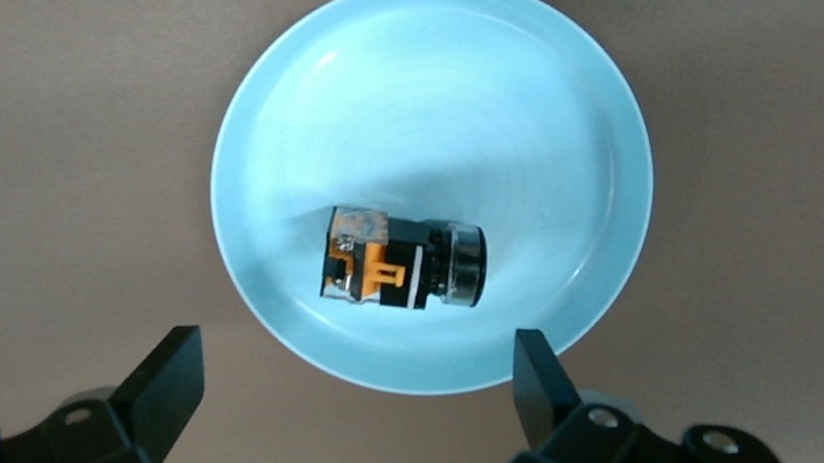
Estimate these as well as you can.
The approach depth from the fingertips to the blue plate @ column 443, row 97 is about 2.7 in.
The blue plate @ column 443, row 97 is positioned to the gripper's right.
